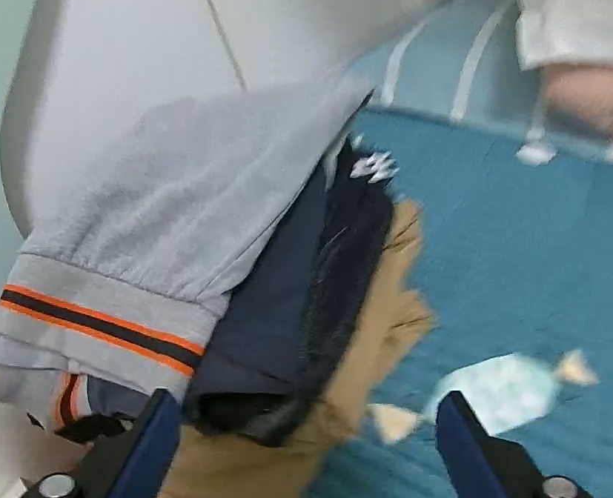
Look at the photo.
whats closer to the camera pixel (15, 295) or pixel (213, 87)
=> Pixel (15, 295)
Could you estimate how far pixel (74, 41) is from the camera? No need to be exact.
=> Approximately 14 in
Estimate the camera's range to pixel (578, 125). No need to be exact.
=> Approximately 18 in
